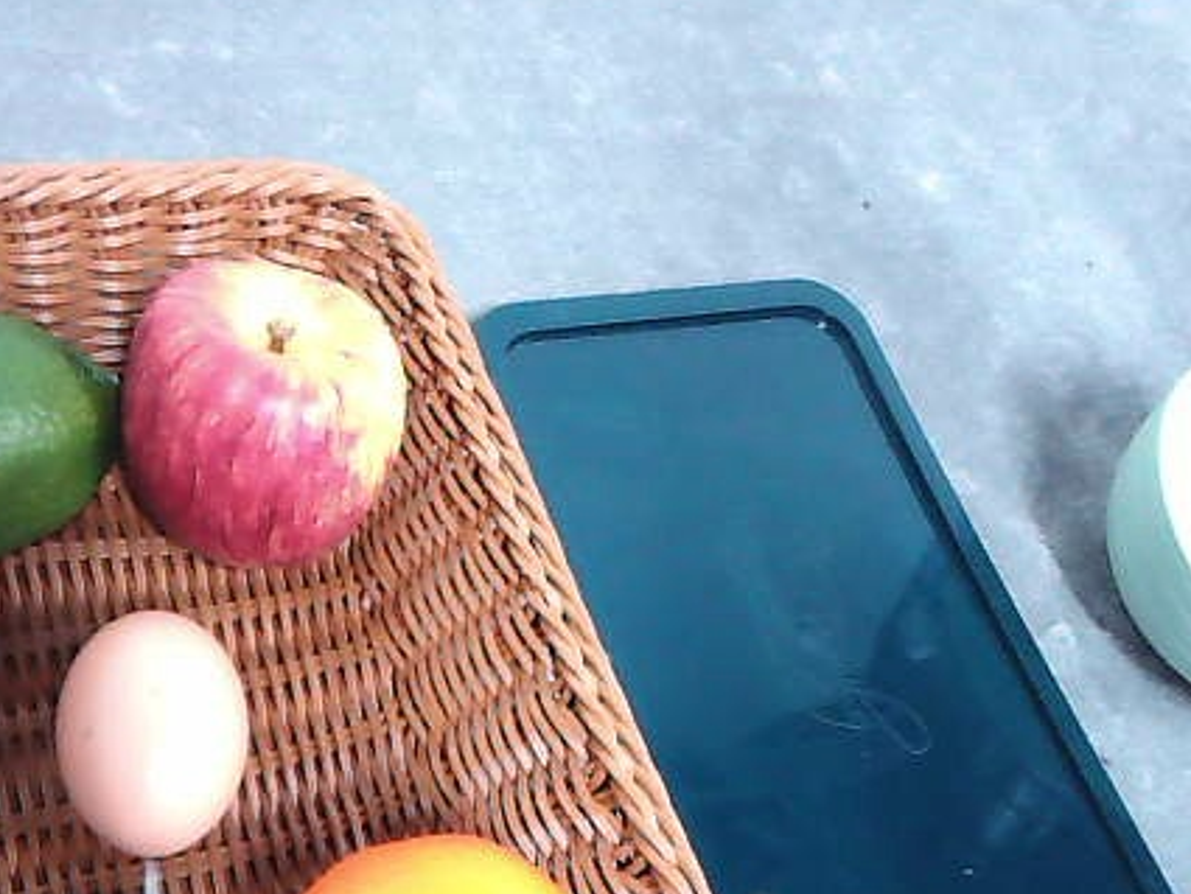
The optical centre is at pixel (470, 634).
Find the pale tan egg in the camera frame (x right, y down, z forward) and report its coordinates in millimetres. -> -71, 19, 283
